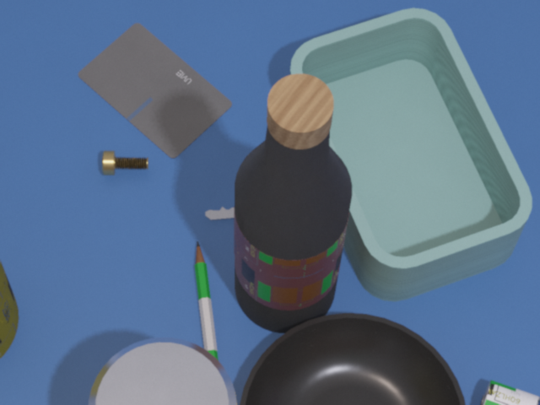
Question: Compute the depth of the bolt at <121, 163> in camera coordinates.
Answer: 898 mm

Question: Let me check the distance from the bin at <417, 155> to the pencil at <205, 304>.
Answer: 162 mm

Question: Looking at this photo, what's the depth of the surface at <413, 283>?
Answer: 854 mm

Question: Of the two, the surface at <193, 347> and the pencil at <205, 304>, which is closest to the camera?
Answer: The surface at <193, 347>

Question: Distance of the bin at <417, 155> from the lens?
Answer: 912 mm

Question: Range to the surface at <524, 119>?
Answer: 927 mm

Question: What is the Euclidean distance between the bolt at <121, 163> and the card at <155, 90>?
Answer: 59 mm

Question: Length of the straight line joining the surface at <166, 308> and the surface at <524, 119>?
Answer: 254 mm

